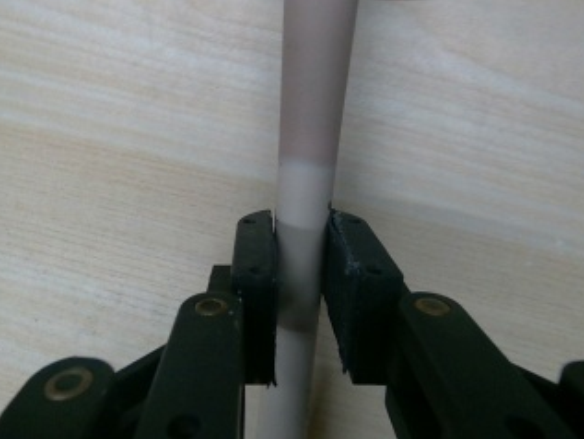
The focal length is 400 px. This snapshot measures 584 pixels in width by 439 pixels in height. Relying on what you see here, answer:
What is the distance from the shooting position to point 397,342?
0.244 ft

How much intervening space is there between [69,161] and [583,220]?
165mm

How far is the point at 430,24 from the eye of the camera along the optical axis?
12.8 cm

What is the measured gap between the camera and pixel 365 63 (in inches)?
5.06

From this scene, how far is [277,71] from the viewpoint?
130 millimetres

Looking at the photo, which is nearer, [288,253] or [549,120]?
[288,253]

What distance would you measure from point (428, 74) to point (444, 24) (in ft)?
0.053

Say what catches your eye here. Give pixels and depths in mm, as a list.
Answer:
- handle [301, 266]: 90 mm

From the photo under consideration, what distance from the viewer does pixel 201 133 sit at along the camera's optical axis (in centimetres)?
13.0

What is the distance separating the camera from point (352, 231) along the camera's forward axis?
89 mm

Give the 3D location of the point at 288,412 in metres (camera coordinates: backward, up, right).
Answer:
(-0.098, -0.047, -0.001)

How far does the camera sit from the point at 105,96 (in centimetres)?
13.2

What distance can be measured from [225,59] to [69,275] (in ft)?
0.295

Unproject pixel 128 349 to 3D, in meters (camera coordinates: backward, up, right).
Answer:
(-0.130, -0.043, -0.055)

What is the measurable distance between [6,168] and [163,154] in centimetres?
5.7

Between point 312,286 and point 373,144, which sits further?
point 373,144

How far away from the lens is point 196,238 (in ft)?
0.425
